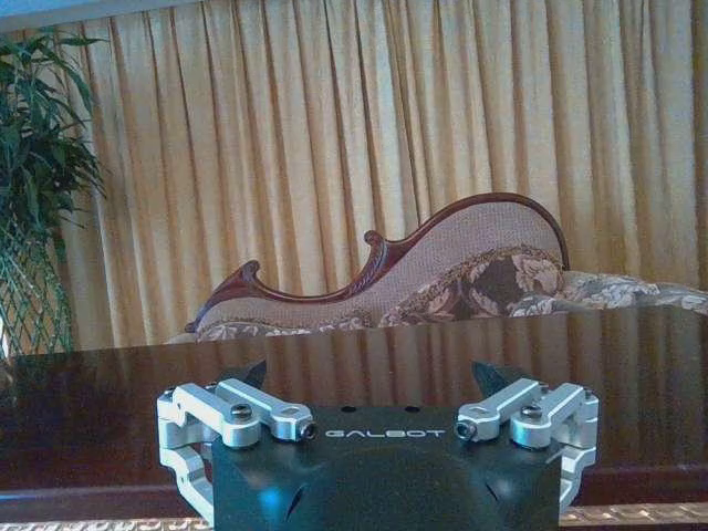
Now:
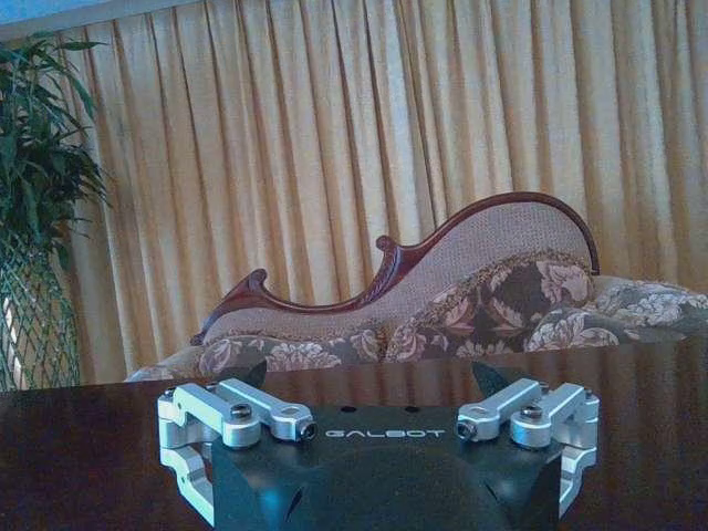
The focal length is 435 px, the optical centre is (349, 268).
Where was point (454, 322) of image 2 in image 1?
[436, 310]
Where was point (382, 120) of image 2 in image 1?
[370, 122]
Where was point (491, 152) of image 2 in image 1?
[473, 155]
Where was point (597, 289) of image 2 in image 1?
[566, 281]
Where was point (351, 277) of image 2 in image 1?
[338, 269]
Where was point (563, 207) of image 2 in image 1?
[538, 207]
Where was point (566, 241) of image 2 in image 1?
[539, 238]
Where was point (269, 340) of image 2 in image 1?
[262, 326]
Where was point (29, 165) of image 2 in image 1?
[30, 155]
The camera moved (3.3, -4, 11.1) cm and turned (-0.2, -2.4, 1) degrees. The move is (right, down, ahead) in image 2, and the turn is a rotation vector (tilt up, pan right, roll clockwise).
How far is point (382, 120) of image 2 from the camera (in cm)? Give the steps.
In image 1: (370, 122)
Lens distortion: small
Corrected for the turn = (370, 122) rotated by (0.2, 2.4, -1) degrees = (386, 119)
Shift in x = 386 - 382 = 4 px, too small to triangulate
Depth: about 223.2 cm
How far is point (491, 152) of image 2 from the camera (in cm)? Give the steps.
In image 1: (473, 155)
Lens distortion: small
Corrected for the turn = (473, 155) rotated by (0.2, 2.4, -1) degrees = (491, 150)
Shift in y = 150 - 152 = -2 px, too small to triangulate
Depth: about 221.8 cm
